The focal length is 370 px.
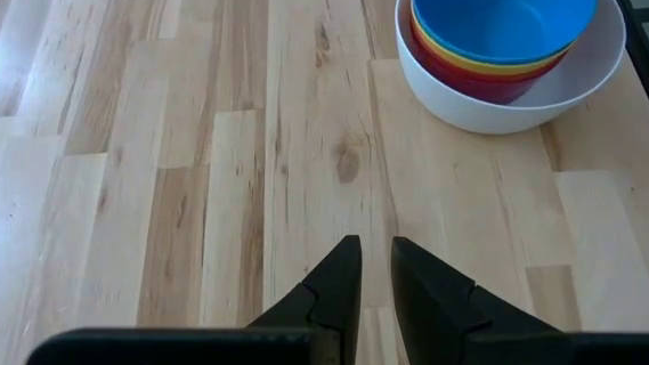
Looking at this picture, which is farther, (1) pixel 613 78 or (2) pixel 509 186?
(1) pixel 613 78

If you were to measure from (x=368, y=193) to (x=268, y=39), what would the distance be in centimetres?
18.2

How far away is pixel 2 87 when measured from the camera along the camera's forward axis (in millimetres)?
354

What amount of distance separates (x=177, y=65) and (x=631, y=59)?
1.333ft

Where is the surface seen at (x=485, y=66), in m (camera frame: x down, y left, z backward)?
(-0.076, -0.105, -0.238)

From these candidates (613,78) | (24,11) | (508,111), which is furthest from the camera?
(24,11)

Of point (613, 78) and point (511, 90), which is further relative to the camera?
point (613, 78)

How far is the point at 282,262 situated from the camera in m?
0.26

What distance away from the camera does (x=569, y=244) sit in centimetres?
25.0

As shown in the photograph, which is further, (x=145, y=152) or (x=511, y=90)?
(x=145, y=152)

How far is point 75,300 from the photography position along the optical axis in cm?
26.6

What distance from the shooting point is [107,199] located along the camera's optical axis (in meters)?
0.30

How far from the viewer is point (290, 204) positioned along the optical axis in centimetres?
28.2

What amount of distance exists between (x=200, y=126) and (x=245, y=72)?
0.07m

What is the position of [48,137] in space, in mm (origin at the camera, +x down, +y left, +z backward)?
(-38, 236, -327)

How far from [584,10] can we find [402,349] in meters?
0.25

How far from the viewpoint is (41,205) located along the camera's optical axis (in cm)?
30.0

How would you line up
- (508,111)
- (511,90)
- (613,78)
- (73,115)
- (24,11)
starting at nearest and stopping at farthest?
(508,111), (511,90), (613,78), (73,115), (24,11)

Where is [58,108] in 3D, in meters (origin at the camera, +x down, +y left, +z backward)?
(-0.065, 0.235, -0.339)

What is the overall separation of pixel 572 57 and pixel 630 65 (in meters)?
0.08

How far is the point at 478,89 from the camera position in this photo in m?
0.25

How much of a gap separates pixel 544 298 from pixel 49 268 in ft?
1.16

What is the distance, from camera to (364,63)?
333 millimetres
